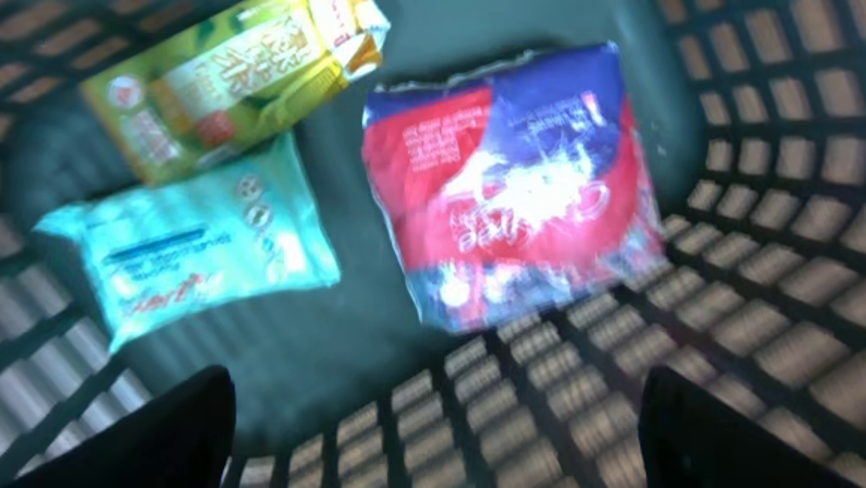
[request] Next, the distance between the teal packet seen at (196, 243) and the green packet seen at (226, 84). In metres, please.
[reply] 0.082 m.
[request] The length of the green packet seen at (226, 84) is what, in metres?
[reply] 0.139 m.
